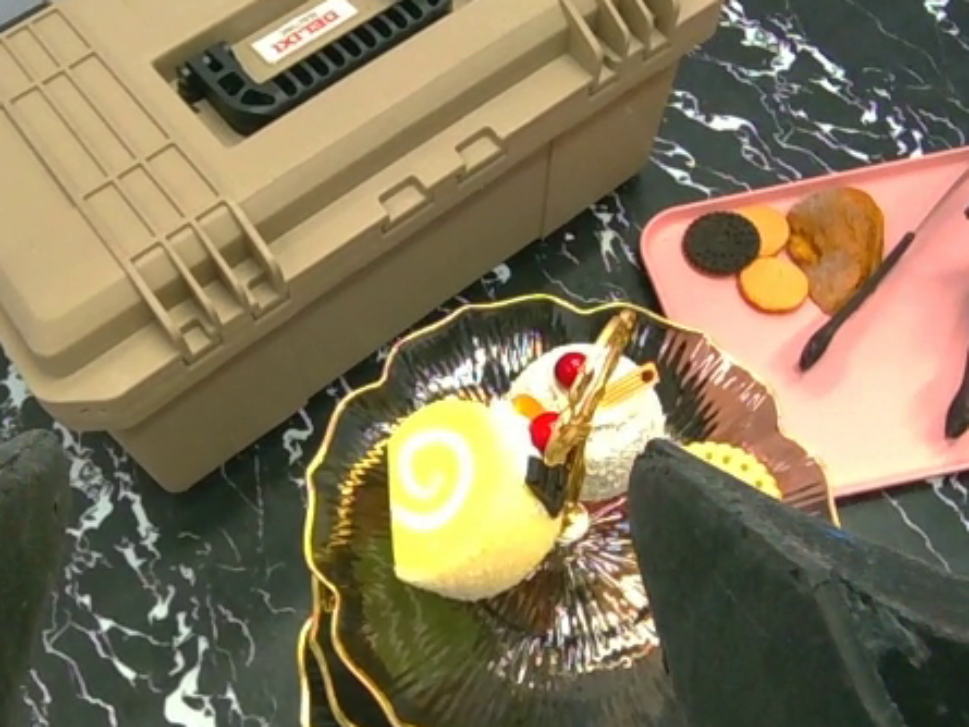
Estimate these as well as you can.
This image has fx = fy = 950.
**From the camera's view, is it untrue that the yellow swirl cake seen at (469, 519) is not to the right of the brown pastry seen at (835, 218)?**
no

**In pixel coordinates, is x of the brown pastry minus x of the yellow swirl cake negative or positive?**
positive

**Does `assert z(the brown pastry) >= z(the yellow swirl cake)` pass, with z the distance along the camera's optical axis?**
yes

